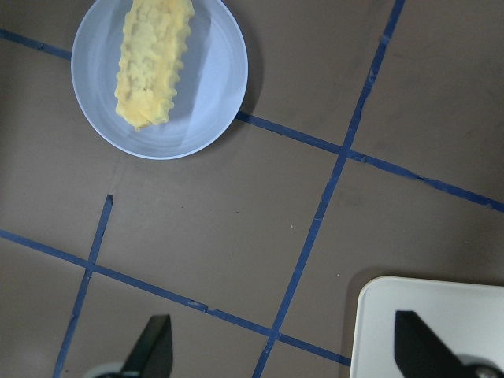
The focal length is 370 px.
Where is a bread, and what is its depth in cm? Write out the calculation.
Pixel: (153, 58)
Endpoints: (120, 57), (181, 68)
Apparent size = √((181 − 120)² + (68 − 57)²) = 62 px
Actual size ≈ 6.5 cm
Distance from the camera = focal length × actual size ÷ apparent size = 370 × 6.5 ÷ 62 = 38.8 cm
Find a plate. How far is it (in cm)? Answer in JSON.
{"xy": [212, 78], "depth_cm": 42.1}
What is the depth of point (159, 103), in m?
0.39
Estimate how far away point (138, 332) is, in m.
0.46
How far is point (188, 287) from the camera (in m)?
0.45
